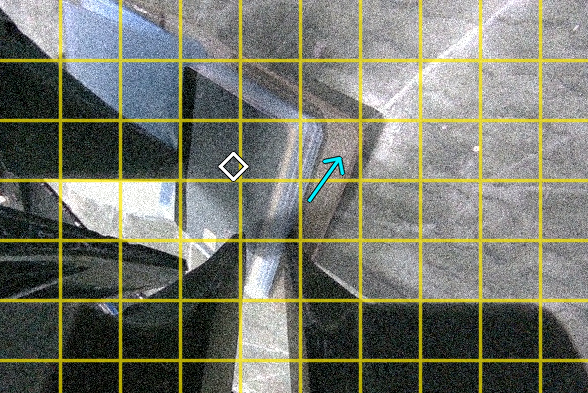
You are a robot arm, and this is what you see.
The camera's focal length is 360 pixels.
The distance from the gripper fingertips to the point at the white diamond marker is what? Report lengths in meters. 0.034 m
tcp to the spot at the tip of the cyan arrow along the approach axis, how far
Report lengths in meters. 0.007 m
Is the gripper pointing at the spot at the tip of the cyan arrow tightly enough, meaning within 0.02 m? No
